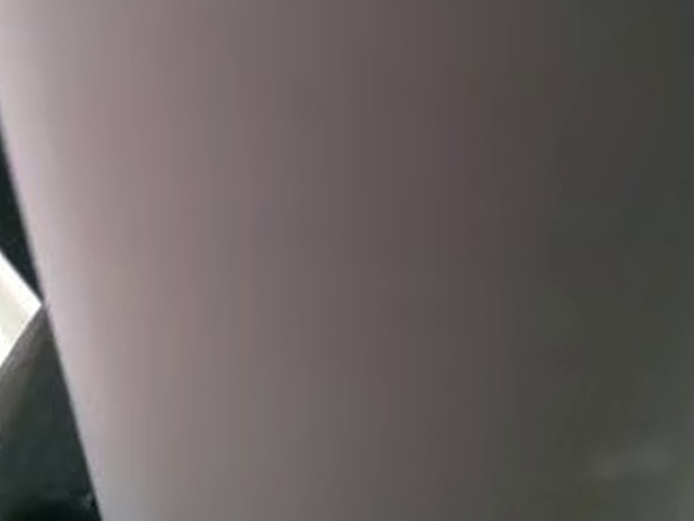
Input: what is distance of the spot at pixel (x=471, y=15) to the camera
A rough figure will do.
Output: 0.04 m.
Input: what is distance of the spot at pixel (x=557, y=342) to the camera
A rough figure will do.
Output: 0.05 m.
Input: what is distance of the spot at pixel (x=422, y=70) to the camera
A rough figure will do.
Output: 0.04 m.
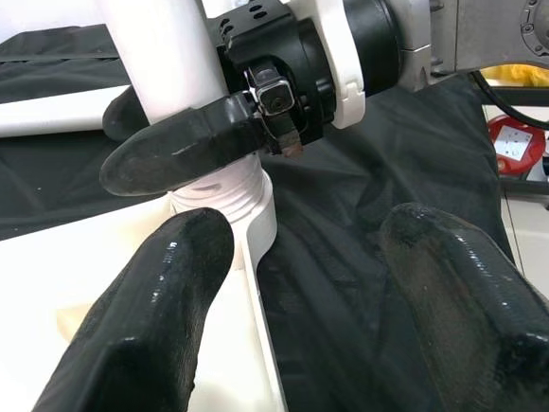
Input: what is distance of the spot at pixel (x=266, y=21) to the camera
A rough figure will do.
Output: 0.14 m.
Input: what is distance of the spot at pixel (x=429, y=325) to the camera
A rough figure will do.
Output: 0.08 m.
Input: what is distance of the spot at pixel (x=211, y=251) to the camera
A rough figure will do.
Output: 0.09 m.
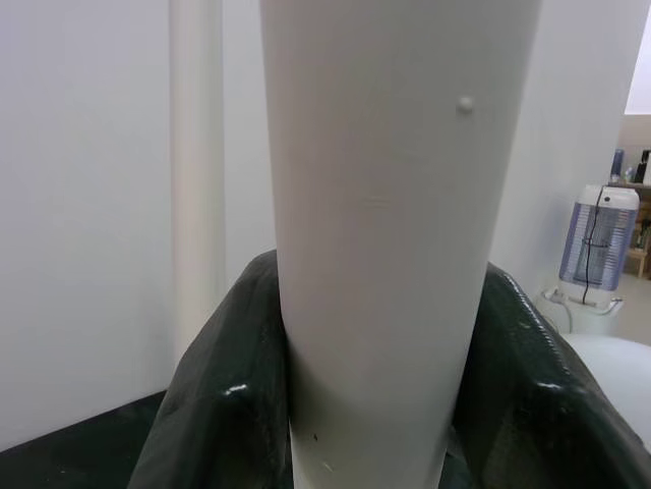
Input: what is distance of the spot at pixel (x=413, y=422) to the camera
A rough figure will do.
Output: 0.06 m.
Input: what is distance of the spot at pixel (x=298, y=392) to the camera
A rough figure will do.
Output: 0.07 m.
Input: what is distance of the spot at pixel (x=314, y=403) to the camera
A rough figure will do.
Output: 0.07 m.
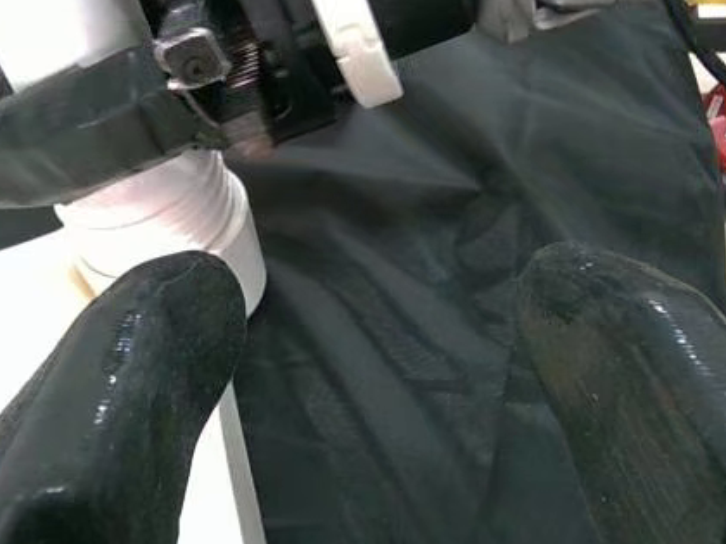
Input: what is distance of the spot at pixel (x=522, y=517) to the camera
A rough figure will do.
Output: 0.17 m.
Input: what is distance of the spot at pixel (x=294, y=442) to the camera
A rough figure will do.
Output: 0.19 m.
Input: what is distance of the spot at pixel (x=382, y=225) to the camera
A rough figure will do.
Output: 0.25 m.
